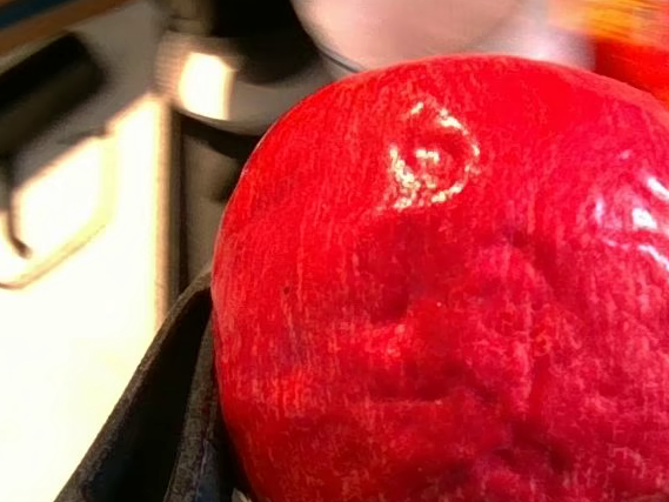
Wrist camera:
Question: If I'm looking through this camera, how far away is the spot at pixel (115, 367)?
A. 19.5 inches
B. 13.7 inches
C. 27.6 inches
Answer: B

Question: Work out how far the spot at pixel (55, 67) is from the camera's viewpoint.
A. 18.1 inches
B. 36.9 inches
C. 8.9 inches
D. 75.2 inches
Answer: A

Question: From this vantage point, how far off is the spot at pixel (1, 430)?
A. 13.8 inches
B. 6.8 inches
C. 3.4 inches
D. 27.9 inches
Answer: A

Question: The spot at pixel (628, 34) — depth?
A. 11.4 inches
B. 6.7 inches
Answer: A

